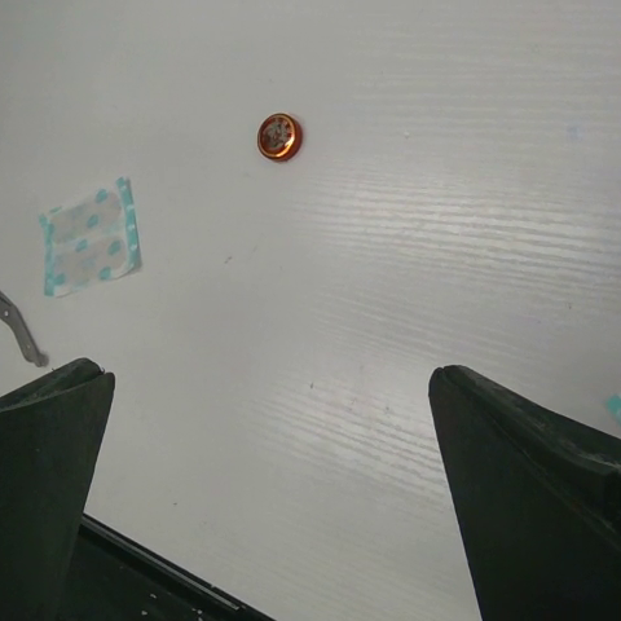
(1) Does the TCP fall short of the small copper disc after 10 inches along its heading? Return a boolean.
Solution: false
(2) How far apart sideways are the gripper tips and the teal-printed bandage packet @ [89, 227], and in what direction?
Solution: left 5 inches
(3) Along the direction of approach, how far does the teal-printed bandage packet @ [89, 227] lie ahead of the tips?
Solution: 8 inches
